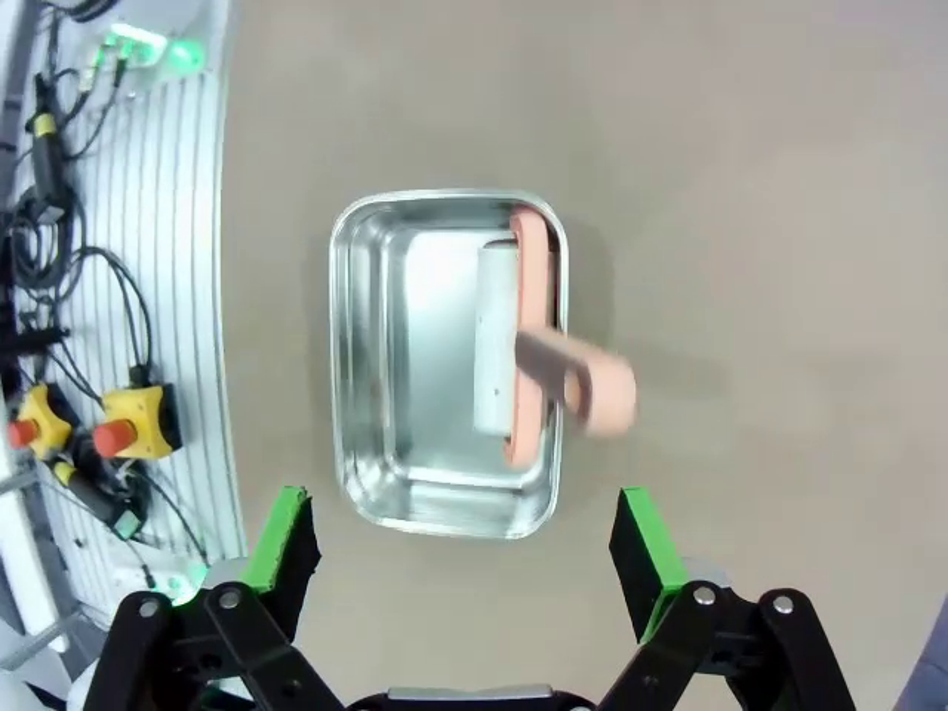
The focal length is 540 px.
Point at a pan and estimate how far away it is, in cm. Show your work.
Location: (357, 372)
Endpoints: (448, 190), (448, 535)
Size in the image = 535 - 190 = 345 px
Real size ≈ 18.8 cm
Depth = focal length * real size / size in the image = 540 * 18.8 / 345 = 29.4 cm
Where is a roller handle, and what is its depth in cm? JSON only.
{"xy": [581, 385], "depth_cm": 16.9}
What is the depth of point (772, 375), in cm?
30.1
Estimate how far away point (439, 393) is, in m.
0.341
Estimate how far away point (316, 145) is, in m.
0.331
